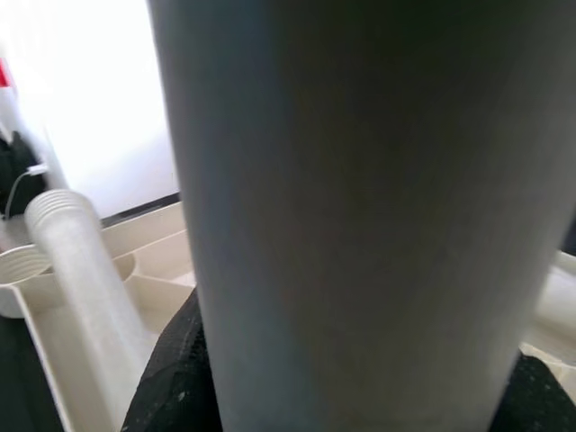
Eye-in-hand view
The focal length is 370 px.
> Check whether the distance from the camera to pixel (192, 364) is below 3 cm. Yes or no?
no
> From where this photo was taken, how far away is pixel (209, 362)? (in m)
I'd estimate 0.063 m.
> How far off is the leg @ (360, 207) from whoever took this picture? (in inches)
I'd estimate 2.0 in.
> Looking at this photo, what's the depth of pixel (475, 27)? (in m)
Maybe 0.045 m.
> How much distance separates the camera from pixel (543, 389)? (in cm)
It's about 6.2 cm away.
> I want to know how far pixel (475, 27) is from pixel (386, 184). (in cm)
That's roughly 2.2 cm.
